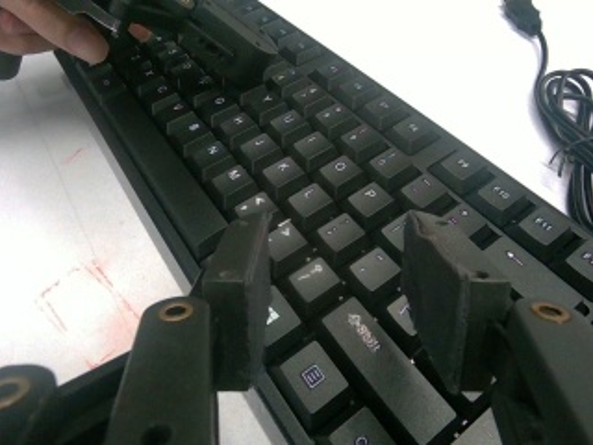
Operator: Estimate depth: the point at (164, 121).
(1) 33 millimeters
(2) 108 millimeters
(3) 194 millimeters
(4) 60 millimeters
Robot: 3
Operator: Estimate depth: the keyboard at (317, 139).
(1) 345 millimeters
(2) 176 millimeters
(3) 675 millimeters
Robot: 2
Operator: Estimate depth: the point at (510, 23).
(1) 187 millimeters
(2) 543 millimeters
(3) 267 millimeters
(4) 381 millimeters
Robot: 3
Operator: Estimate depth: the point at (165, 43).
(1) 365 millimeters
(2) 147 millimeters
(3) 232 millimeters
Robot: 3
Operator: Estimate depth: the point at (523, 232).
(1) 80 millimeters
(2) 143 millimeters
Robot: 2
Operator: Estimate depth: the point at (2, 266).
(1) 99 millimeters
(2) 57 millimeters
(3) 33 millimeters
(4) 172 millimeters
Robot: 4
